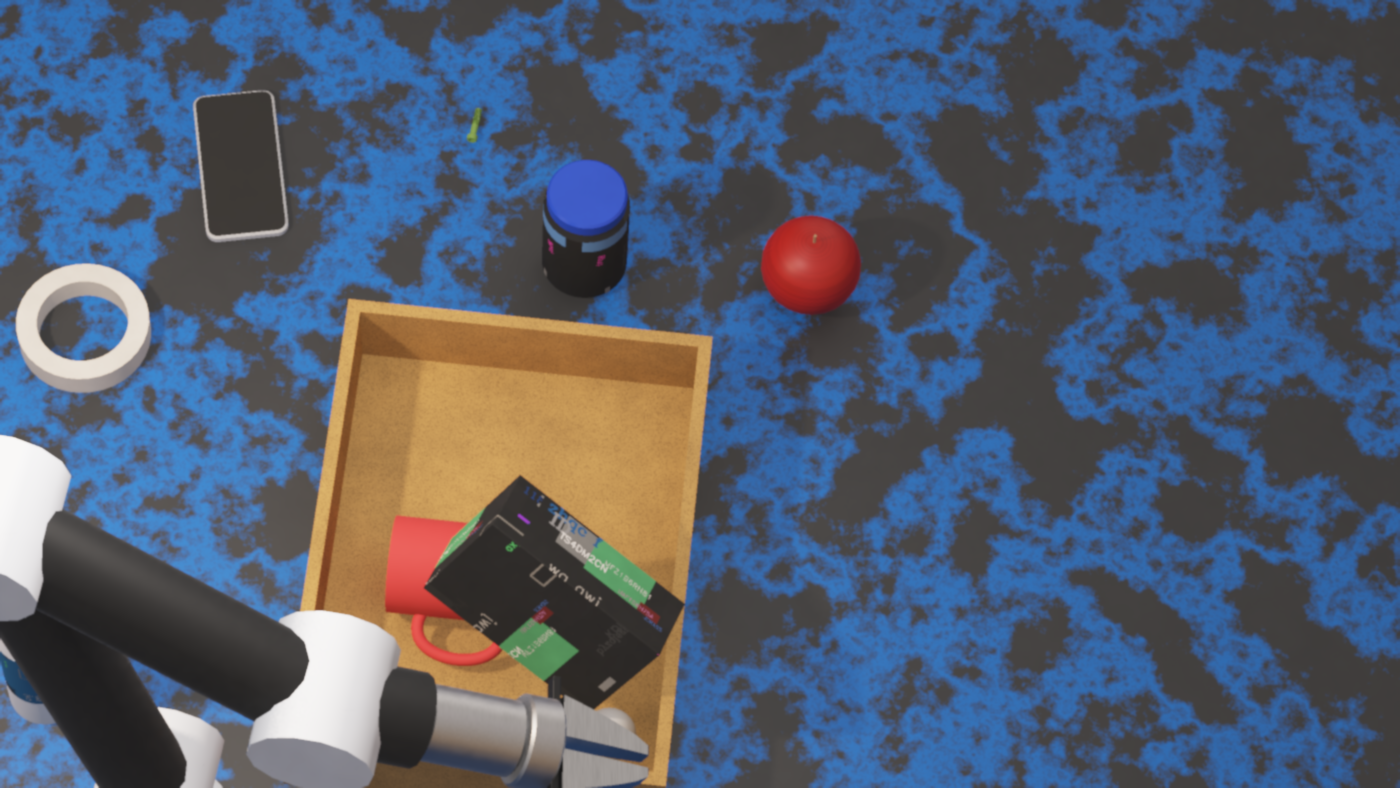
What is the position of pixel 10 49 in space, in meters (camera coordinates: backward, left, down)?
(-3.470, 0.598, -0.299)

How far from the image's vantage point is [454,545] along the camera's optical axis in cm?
312.2

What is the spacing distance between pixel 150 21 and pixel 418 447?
48.2 centimetres

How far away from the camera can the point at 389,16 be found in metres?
3.504

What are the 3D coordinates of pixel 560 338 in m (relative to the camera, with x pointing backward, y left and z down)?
(-3.286, 0.115, -0.046)

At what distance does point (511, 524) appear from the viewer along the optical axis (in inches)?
120.23

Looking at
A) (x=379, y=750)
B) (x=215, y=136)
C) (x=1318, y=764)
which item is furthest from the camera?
(x=215, y=136)

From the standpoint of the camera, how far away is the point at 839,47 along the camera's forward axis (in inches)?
138.23

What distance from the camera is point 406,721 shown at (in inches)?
107.79

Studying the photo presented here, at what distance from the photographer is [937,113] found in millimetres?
3483

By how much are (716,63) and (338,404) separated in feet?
1.643

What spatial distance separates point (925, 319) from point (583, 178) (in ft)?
1.052

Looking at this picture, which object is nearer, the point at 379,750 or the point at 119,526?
the point at 379,750

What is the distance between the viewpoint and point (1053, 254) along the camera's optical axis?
3.421 metres

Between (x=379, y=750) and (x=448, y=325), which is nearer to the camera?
(x=379, y=750)

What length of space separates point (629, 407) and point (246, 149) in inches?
16.04

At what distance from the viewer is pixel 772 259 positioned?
3335 millimetres
